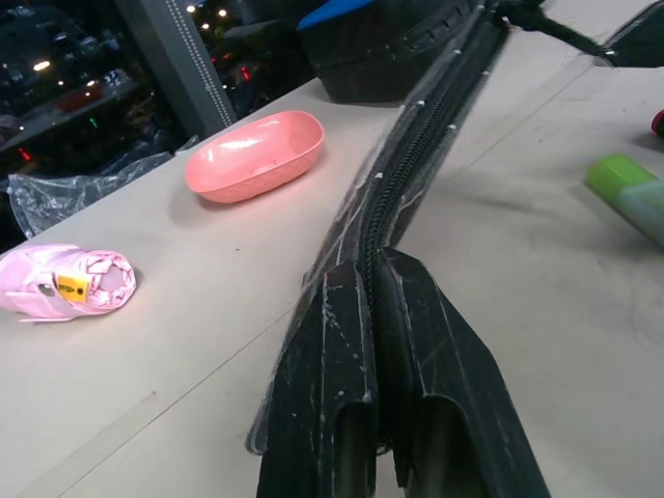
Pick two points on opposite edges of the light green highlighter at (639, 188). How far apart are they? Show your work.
Real size ≈ 2.9 cm
Endpoints: (621, 213), (651, 174)
Size in pixels = sqrt((651 - 621)^2 + (213 - 174)^2) = 49 px
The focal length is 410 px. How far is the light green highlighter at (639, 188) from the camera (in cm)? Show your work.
Depth = focal length * real size / size in pixels = 410 * 2.9 / 49 = 24.3 cm
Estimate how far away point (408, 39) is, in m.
0.421
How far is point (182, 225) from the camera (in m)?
0.411
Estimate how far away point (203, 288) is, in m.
0.311
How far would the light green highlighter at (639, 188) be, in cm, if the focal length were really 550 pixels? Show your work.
Depth = focal length * real size / size in pixels = 550 * 2.9 / 49 = 32.6 cm
